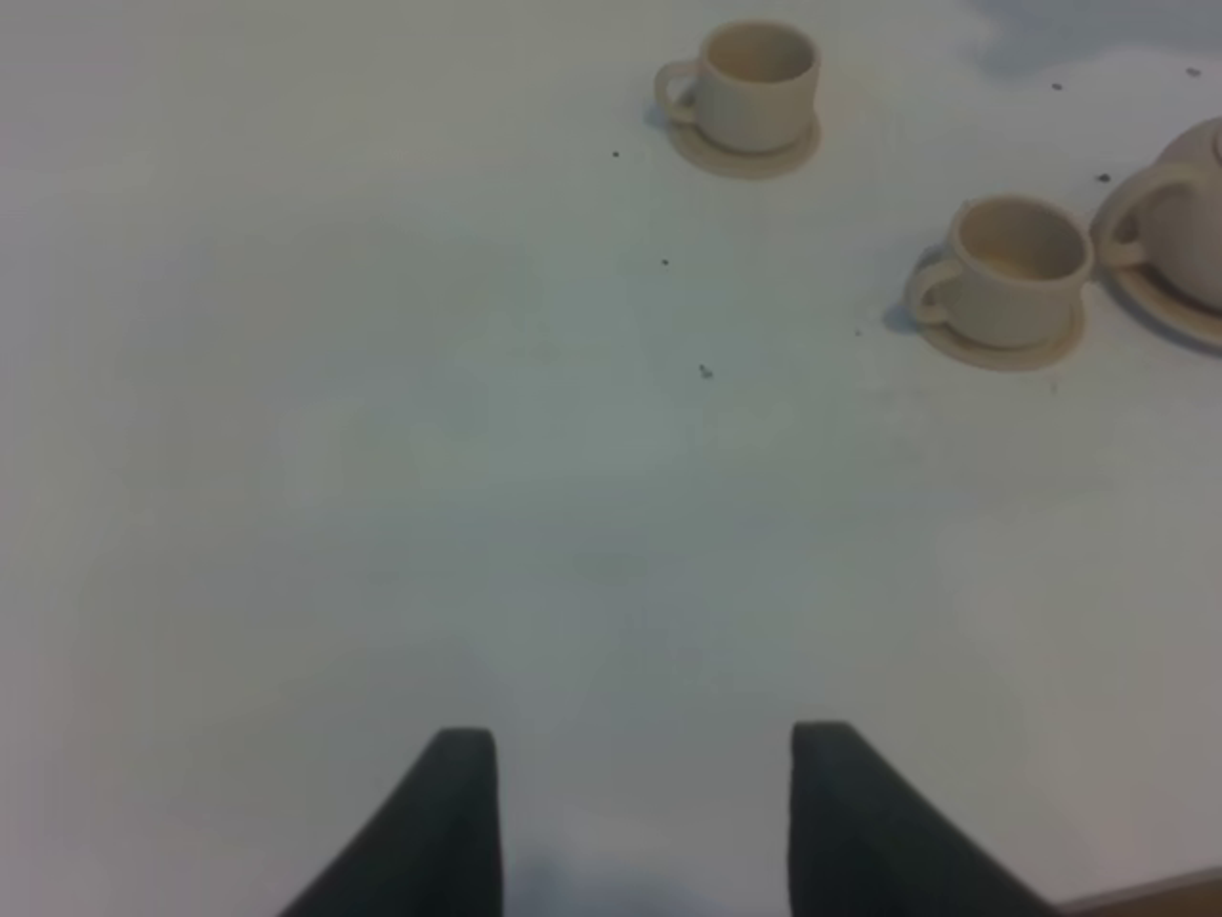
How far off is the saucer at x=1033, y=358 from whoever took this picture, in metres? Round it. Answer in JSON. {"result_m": 0.47}
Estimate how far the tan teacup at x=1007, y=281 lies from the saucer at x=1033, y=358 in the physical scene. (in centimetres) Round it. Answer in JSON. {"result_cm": 5}
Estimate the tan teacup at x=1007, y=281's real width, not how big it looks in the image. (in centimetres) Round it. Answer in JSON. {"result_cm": 5}
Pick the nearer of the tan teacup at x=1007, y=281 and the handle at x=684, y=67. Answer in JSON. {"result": "tan teacup"}
